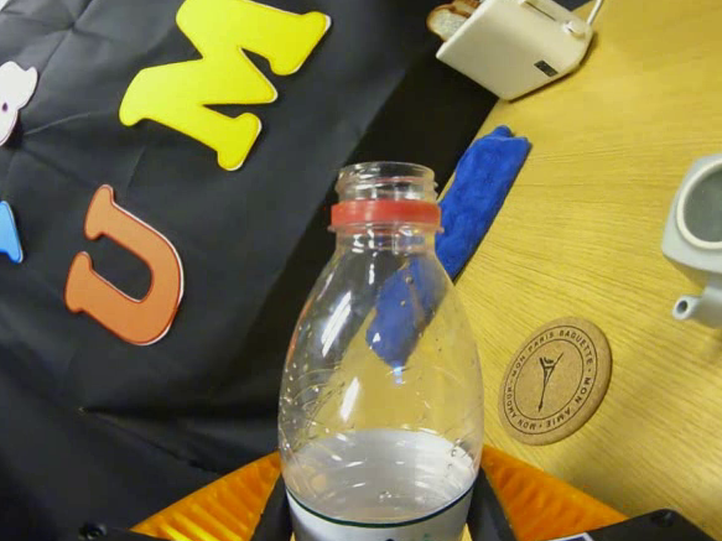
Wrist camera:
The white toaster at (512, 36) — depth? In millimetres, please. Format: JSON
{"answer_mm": 384}
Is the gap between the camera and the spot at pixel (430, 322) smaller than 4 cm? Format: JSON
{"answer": false}
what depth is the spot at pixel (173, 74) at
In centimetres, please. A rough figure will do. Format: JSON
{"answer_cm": 58}
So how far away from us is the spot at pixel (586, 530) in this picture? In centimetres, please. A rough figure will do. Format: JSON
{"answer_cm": 6}
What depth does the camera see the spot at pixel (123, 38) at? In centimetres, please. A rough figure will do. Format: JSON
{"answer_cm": 56}
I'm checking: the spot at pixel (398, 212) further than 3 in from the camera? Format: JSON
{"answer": true}
